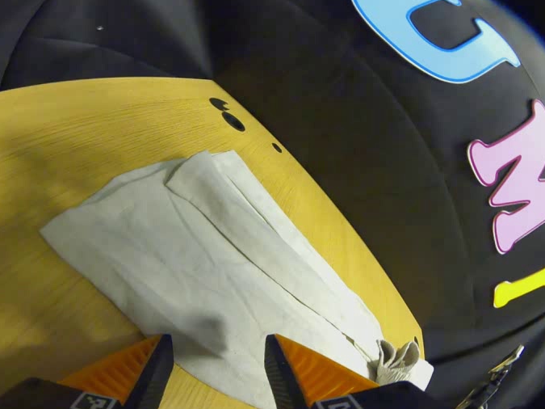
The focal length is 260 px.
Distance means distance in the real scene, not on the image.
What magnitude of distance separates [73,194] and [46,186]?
22 mm

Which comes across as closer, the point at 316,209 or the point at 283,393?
the point at 283,393

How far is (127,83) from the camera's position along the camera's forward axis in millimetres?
266

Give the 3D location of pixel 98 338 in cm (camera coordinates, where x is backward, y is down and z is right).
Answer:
(-9.8, 8.2, -9.0)

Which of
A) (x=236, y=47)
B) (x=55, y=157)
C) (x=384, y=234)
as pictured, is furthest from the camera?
(x=384, y=234)

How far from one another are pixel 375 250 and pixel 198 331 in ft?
1.968

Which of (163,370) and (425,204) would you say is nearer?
(163,370)

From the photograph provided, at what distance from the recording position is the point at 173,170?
0.732 feet

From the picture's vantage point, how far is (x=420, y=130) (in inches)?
16.26

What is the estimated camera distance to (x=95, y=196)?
0.149 meters

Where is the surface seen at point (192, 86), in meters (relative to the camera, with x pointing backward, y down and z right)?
(-0.416, -0.252, -0.136)

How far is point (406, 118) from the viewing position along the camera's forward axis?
410 millimetres

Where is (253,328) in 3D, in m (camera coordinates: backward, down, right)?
(-0.180, 0.109, -0.012)

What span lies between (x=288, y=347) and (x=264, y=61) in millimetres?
514

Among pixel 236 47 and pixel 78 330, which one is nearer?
pixel 78 330

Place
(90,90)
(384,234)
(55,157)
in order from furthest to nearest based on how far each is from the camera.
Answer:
(384,234) > (90,90) > (55,157)

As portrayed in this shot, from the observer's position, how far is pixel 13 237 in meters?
0.087

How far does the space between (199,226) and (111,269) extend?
0.090 metres

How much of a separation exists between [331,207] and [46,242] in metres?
0.546

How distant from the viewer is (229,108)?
471mm

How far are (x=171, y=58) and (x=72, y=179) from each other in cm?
44.5

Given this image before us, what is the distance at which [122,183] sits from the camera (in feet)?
0.568

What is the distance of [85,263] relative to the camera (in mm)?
117
